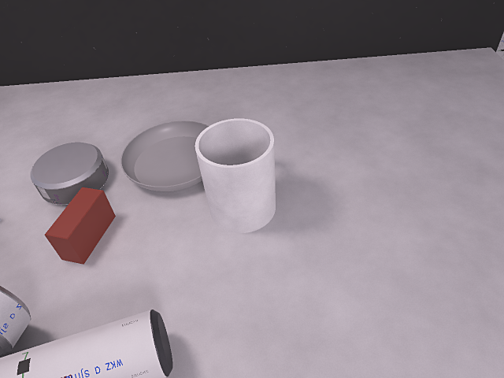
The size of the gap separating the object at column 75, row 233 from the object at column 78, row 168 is 2.6 cm.
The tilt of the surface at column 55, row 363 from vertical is 82 deg.
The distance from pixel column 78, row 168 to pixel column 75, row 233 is 10.8 cm.
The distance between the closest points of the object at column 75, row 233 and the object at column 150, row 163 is 4.1 cm.
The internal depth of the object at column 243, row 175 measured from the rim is 9.0 cm.
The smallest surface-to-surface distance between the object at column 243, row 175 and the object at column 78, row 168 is 14.1 cm.
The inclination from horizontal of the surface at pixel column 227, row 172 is 90 deg.
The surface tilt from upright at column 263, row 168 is 1 deg.
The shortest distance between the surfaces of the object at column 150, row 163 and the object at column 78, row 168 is 2.0 cm.
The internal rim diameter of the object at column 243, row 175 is 7.0 cm.
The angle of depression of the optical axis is 45 deg.
